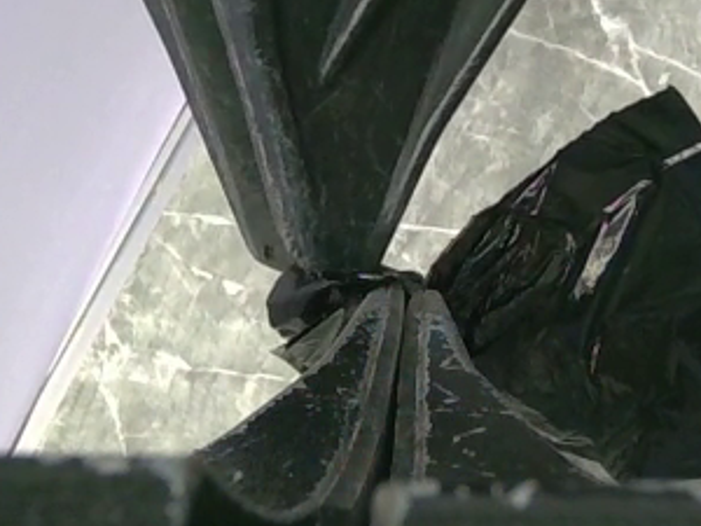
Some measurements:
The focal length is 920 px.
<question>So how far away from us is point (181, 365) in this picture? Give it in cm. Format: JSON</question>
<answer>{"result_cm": 60.8}</answer>
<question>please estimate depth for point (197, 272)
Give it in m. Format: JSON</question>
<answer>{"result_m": 0.633}</answer>
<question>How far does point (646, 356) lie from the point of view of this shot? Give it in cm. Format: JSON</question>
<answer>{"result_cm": 17.3}</answer>
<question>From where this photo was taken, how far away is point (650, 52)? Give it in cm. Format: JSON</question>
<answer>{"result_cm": 52.6}</answer>
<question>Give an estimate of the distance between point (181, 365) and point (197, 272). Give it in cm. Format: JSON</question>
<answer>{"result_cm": 6.5}</answer>
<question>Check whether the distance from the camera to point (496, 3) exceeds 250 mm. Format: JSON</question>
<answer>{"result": false}</answer>
